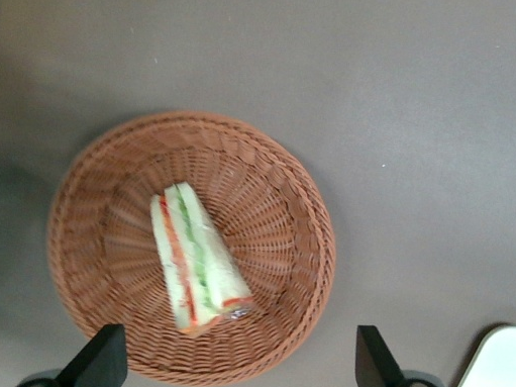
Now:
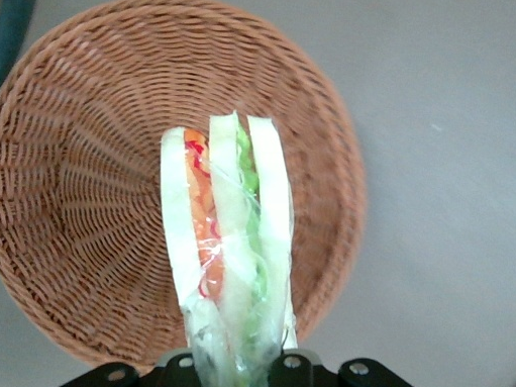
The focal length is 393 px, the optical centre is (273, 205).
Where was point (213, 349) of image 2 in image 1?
moved
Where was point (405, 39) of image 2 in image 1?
[349, 104]
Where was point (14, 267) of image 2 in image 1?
[87, 319]
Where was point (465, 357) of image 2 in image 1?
[429, 330]
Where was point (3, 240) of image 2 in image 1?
[75, 302]
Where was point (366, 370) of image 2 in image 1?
on the gripper
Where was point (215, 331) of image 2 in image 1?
moved
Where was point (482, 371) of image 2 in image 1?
[443, 338]
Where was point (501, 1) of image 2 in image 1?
[418, 65]
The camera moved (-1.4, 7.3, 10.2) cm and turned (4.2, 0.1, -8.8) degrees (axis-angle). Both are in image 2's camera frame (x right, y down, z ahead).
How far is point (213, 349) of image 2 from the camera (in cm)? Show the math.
In image 1: it moved, so can't triangulate
Depth ≈ 11.9 cm
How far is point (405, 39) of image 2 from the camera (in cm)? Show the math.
In image 1: (349, 104)
Lens distortion: small
With the camera's turn undone = (349, 104) rotated by (-4.2, -0.1, 8.8) degrees = (359, 147)
Disparity in y = 147 − 39 = 108 px
Pixels from centre = 147 − 205 = -58 px
Depth = (focal length × move down − pixels from centre × move ahead) ÷ disparity = (393 × 7.3 − (-58) × 10.2) ÷ 108 = (2868.9 − (-591.6)) ÷ 108 = 3460.5 ÷ 108 = 32.0 cm
